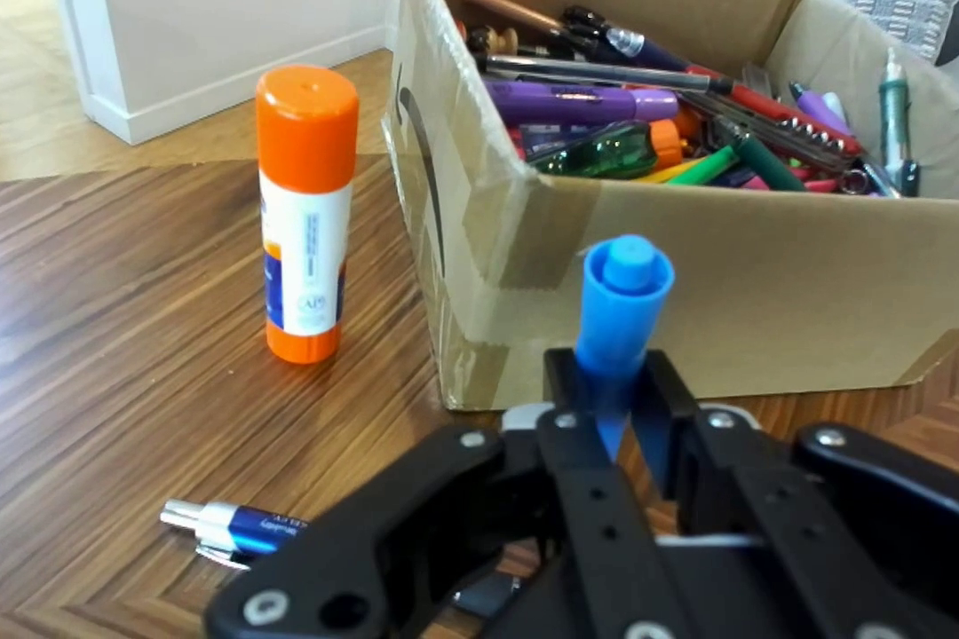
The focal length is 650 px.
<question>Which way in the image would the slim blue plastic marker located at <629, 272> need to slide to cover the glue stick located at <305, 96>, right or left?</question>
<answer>Left</answer>
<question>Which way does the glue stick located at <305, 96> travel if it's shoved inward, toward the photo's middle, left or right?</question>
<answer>Right</answer>
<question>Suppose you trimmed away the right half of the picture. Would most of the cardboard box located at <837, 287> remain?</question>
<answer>No</answer>
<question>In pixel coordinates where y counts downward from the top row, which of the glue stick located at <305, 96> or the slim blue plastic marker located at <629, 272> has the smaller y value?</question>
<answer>The glue stick</answer>
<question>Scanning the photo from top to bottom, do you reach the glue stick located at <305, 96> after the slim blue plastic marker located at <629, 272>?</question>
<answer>No</answer>
